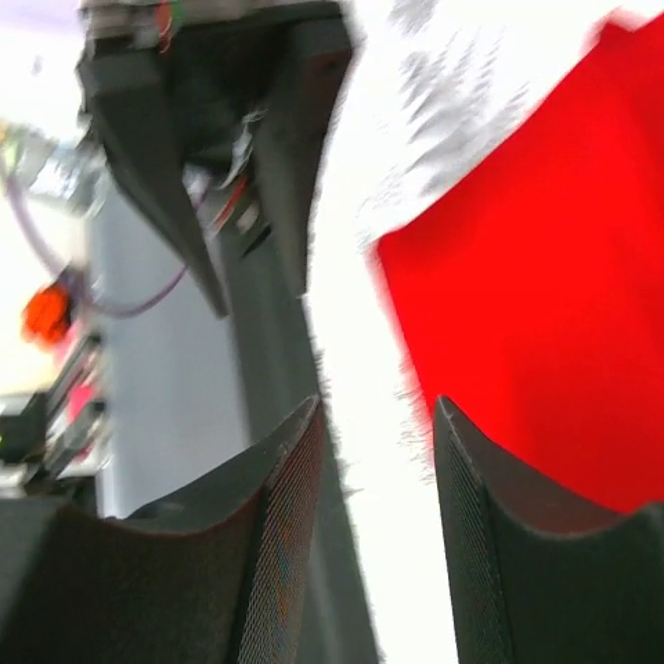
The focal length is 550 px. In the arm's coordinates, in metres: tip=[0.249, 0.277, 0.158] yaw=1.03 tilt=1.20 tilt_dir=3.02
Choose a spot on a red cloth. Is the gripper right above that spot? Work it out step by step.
Red cloth: at (610, 293)
Spot straight below the gripper: (602, 411)
Offset right in the picture ~ 0.008 m
Offset up in the picture ~ 0.053 m
Picture right, in the arm's axes = (cos(yaw), sin(yaw)) = (cos(1.03), sin(1.03)) = (0.515, 0.857)
Picture up, in the arm's axes = (-sin(yaw), cos(yaw)) = (-0.857, 0.515)
Move = offset right * picture right + offset up * picture up = 0.008 * (0.515, 0.857) + 0.053 * (-0.857, 0.515) = (-0.041, 0.034) m
Target = tip + move = (0.249, 0.277) + (-0.041, 0.034) = (0.208, 0.311) m
Distance to move = sqrt((-0.041)**2 + 0.034**2) = 0.053 m
Lined up (within 0.02 m)? 0.053 >= 0.02, so no
